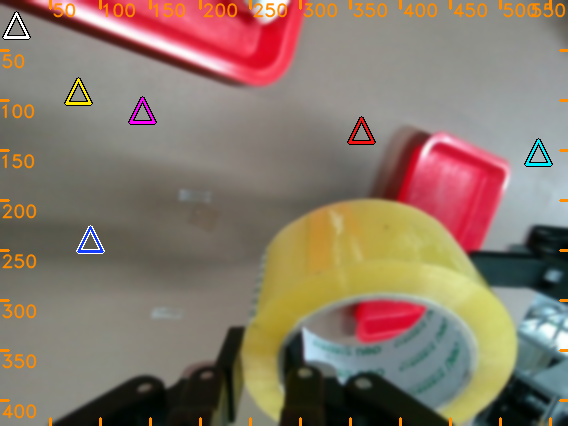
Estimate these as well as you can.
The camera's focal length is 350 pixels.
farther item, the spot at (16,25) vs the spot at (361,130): the spot at (361,130)
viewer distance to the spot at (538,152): 72.0 cm
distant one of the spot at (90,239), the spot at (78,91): the spot at (90,239)
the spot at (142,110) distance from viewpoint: 29.4 cm
